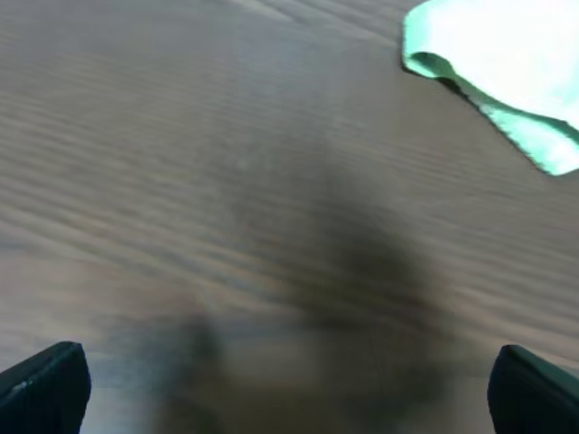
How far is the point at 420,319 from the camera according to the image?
0.194 m

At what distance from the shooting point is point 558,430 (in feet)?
0.241

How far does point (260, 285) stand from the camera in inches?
7.55

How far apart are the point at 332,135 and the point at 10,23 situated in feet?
0.633

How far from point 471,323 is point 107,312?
0.513 feet

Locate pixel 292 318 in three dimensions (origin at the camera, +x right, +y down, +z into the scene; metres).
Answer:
(0.001, 0.043, 0.187)

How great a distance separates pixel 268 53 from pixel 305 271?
0.449 ft

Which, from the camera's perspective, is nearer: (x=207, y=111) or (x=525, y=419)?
(x=525, y=419)

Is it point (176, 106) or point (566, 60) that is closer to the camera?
point (176, 106)

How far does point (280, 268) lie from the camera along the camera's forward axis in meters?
0.197

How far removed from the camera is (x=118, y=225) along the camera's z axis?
0.643ft

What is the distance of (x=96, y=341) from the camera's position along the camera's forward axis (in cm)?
17.2

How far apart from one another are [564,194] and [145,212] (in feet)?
0.721

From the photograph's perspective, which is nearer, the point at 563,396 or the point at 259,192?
the point at 563,396

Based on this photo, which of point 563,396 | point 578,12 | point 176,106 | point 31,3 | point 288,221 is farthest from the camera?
point 578,12

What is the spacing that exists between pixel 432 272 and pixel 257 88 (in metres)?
0.135

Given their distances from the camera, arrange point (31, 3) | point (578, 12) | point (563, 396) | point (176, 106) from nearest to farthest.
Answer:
point (563, 396) → point (176, 106) → point (31, 3) → point (578, 12)

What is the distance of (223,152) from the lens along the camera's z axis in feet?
0.727

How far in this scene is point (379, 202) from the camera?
22.0 cm

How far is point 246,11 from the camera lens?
27.4 centimetres

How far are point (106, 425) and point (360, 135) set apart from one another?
178mm

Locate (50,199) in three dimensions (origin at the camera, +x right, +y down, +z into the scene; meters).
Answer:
(-0.108, -0.008, 0.197)

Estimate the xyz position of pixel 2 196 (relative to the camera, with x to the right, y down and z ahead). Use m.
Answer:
(-0.129, -0.009, 0.195)
